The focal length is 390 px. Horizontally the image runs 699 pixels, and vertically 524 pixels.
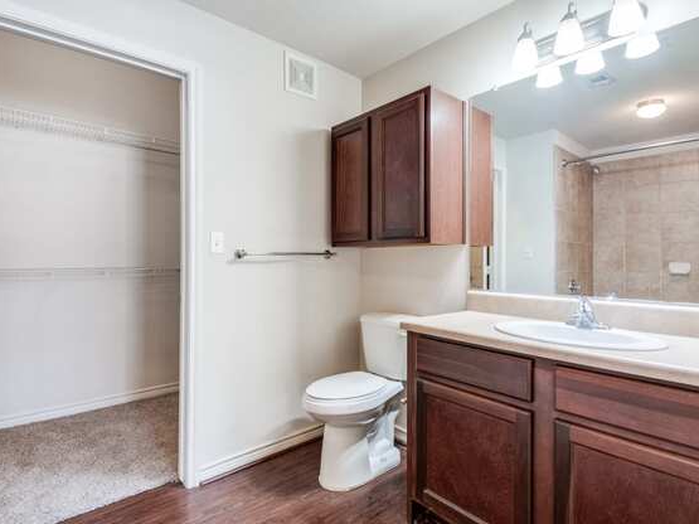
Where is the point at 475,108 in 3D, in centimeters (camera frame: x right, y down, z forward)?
(66, -80, 207)

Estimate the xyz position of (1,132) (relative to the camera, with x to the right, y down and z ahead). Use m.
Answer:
(-2.21, -0.82, 2.47)

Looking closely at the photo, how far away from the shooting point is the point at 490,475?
4.54ft

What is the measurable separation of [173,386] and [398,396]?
2.02 meters

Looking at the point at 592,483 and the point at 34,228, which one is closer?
the point at 592,483

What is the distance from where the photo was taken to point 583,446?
1.16 metres

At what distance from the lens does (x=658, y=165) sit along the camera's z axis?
5.04ft

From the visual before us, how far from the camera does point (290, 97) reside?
2.33 m

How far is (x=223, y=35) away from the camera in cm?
203

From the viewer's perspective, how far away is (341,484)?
6.28ft

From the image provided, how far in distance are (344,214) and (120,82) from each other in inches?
82.2

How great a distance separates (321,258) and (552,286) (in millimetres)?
1309

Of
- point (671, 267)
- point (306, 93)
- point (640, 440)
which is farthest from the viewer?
point (306, 93)

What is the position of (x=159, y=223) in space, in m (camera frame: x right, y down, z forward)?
(-1.54, -0.31, 3.16)

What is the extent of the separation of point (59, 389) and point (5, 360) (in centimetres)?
38

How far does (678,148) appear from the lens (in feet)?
4.90

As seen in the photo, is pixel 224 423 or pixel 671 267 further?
pixel 224 423

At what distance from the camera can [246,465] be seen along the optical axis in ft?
6.93

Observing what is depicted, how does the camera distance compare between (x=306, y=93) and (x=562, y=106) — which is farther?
(x=306, y=93)

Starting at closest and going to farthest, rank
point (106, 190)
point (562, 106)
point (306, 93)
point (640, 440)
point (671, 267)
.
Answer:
point (640, 440)
point (671, 267)
point (562, 106)
point (306, 93)
point (106, 190)

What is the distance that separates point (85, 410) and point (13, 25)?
95.5 inches

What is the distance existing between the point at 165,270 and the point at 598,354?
9.88 ft

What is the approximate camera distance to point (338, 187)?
2.46 m
